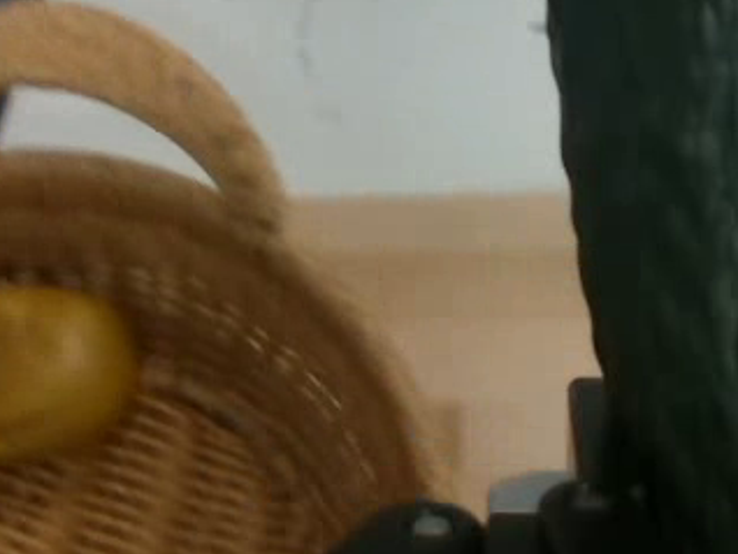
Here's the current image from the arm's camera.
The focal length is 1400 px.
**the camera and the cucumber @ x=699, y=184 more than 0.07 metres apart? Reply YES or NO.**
YES.

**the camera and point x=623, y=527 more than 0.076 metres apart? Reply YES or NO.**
YES.

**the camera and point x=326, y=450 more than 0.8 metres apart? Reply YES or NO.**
NO.

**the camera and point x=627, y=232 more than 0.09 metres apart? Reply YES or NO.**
YES.

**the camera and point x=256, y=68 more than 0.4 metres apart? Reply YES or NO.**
YES.

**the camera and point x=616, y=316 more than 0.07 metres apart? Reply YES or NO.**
YES.

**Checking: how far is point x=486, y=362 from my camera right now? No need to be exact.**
Approximately 0.42 metres.

